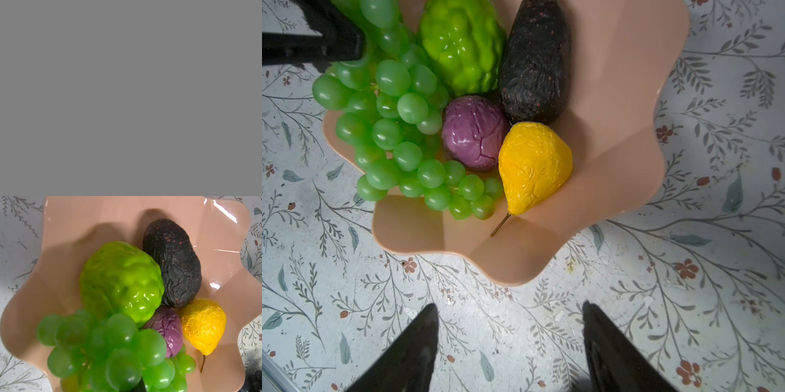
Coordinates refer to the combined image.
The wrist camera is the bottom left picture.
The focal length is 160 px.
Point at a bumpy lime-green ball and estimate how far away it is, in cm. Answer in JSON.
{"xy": [123, 280], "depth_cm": 11.4}
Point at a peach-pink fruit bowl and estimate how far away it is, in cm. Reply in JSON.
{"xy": [91, 206], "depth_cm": 13.2}
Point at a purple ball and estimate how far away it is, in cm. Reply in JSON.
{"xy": [170, 331], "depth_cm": 14.8}
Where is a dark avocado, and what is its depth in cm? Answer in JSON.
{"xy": [173, 263], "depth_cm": 14.7}
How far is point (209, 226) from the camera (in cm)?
18.2
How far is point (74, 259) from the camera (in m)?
0.141
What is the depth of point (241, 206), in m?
0.161
